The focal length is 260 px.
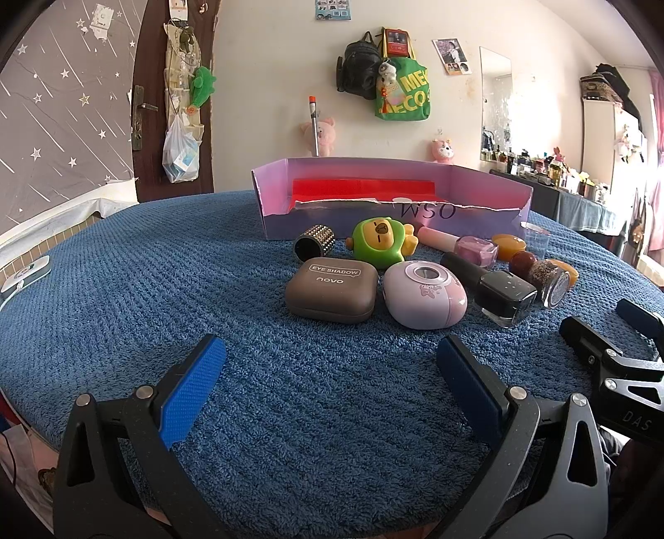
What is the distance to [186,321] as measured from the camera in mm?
128

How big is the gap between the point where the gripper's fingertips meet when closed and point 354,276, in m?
0.03

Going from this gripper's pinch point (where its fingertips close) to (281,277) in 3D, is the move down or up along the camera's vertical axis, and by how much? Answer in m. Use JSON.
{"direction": "up", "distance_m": 0.026}

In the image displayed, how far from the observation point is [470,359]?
0.262ft

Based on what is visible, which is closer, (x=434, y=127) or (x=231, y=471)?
(x=231, y=471)

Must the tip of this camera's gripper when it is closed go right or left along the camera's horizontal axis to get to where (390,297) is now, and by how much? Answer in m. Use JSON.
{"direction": "right", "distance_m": 0.032}

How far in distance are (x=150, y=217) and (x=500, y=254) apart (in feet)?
1.62

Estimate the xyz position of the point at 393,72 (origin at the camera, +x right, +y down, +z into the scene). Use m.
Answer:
(0.328, -0.992, 1.013)

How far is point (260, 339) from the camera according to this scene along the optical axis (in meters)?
0.12

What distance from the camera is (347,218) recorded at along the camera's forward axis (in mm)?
227

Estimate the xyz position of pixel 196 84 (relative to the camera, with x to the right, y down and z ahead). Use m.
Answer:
(-0.637, -0.865, 0.877)

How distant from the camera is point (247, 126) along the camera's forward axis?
4.297 feet

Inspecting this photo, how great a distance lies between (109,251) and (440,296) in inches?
13.39

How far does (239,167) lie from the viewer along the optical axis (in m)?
1.42

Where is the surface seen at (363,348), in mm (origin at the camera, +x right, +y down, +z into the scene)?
(16, 39, 116)

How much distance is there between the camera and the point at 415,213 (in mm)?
227

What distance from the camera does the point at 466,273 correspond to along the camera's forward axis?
0.16 metres

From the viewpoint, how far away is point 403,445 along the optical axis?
0.07m

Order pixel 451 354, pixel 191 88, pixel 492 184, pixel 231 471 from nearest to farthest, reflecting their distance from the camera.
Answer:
pixel 231 471
pixel 451 354
pixel 492 184
pixel 191 88

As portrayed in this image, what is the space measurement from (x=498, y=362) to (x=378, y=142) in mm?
1507

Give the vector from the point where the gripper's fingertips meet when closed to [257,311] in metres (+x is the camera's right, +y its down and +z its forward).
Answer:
(-0.041, -0.008, 0.010)

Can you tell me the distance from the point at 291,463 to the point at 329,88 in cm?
158.7

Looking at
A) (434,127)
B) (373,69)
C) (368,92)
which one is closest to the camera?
(373,69)

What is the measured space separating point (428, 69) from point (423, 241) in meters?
1.60

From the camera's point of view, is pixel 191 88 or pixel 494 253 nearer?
pixel 494 253

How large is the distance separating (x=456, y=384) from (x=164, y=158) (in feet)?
3.76

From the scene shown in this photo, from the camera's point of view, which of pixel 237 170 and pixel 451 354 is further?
pixel 237 170
